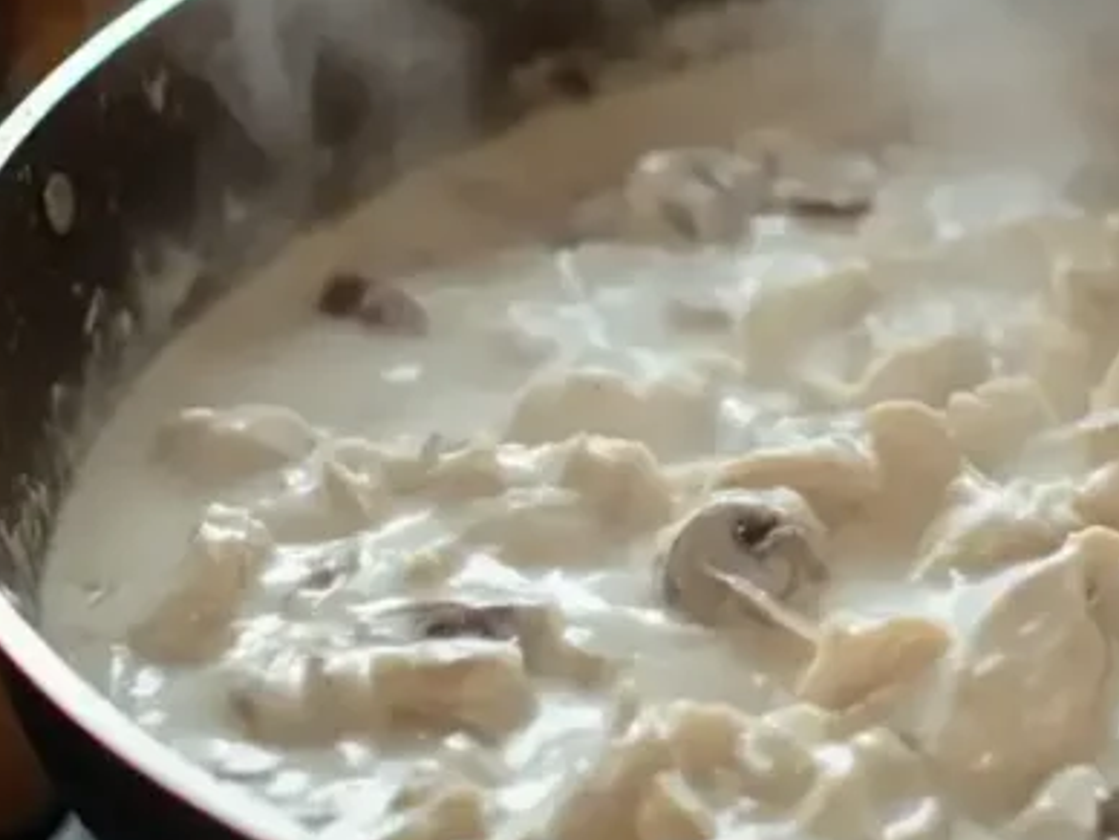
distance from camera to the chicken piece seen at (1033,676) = 630 millimetres.
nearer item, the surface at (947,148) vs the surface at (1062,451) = The surface at (1062,451).
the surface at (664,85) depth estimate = 830 millimetres.
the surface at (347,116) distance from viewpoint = 778 millimetres.
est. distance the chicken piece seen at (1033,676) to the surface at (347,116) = 205 millimetres.
